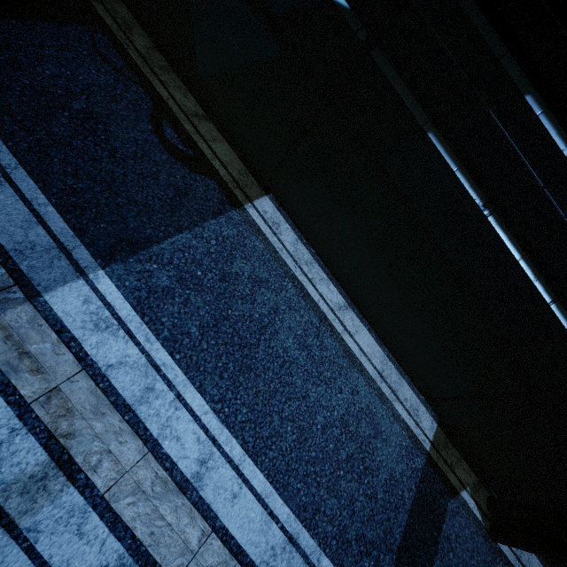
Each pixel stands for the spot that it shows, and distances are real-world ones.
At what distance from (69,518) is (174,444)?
3.67 feet

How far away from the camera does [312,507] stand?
4207 millimetres

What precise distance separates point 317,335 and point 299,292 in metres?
0.90

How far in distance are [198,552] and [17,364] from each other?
2.95 meters

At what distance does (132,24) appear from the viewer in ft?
19.2

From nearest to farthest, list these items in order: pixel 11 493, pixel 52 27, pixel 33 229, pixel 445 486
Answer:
pixel 11 493
pixel 33 229
pixel 52 27
pixel 445 486

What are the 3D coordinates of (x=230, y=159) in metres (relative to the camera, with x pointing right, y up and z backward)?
(-1.10, 2.61, -5.93)

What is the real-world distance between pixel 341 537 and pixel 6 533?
13.5ft

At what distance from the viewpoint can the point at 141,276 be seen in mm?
4105

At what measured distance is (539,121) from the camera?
3.11 meters

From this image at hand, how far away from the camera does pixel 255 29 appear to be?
15.4 feet

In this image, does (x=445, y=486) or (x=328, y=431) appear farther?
(x=445, y=486)

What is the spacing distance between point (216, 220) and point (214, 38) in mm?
3353

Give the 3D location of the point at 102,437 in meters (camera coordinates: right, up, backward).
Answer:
(-2.06, -1.75, -3.22)

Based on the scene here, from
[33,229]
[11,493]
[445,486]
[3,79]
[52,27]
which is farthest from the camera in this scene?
[445,486]

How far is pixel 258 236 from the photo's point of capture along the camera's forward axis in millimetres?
5566

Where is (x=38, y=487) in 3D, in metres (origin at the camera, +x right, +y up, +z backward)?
(-2.46, -2.05, -2.84)

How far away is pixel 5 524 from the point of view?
2.65 m

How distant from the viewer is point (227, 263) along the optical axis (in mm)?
4961

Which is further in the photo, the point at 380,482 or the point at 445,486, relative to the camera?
the point at 445,486

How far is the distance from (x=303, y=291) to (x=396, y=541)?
450cm

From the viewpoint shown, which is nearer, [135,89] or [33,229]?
[33,229]

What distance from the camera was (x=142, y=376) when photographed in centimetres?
366
